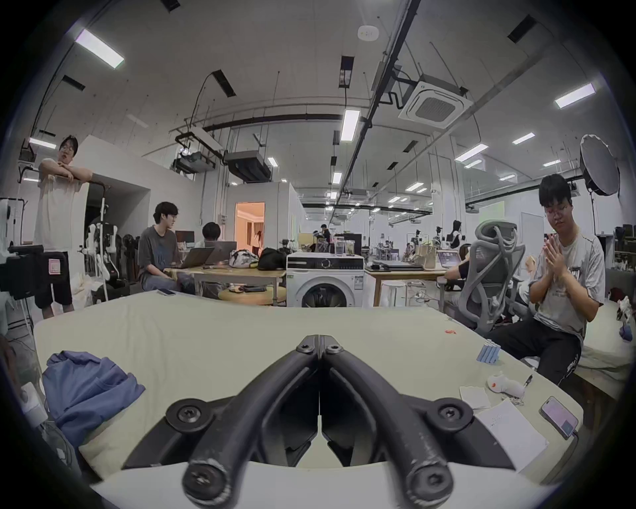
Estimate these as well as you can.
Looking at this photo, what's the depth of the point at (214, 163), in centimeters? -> 522.1
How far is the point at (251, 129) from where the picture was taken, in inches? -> 219.5
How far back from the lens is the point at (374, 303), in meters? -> 1.461
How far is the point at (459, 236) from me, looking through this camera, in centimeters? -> 321.6
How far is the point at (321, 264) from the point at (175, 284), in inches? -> 51.2
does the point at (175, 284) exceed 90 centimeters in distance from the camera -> yep
